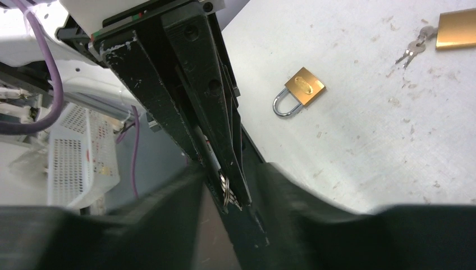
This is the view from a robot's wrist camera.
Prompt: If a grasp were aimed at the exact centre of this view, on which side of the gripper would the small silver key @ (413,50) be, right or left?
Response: right

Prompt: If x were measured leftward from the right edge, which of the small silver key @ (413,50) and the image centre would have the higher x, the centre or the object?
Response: the centre

